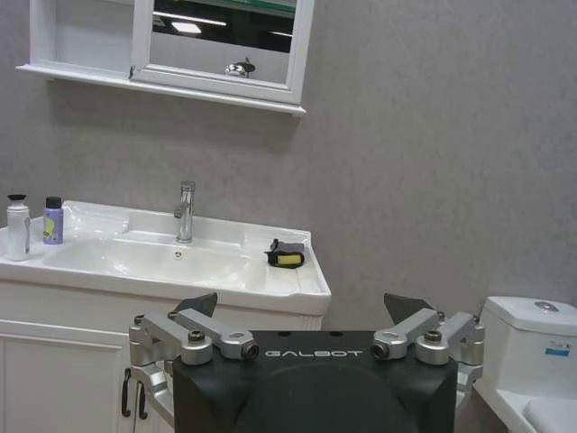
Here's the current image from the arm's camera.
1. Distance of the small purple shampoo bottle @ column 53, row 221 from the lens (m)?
0.908 meters
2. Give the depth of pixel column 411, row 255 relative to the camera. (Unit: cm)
123.7 centimeters
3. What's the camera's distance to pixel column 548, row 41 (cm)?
111.3 centimeters
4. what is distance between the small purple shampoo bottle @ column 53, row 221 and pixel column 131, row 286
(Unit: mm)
367 millimeters
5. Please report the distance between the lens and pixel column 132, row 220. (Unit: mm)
1135 millimeters
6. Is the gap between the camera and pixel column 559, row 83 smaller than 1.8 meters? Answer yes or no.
yes
